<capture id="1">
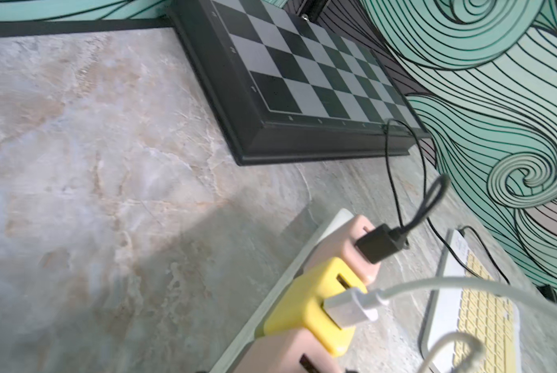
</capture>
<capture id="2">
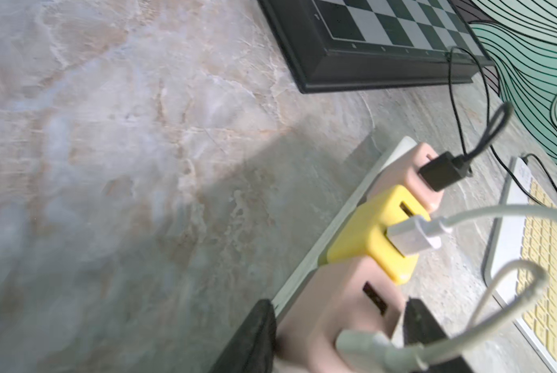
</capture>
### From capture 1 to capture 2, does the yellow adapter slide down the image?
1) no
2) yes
1

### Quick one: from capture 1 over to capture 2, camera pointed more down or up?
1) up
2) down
2

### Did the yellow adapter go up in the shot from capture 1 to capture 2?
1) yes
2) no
1

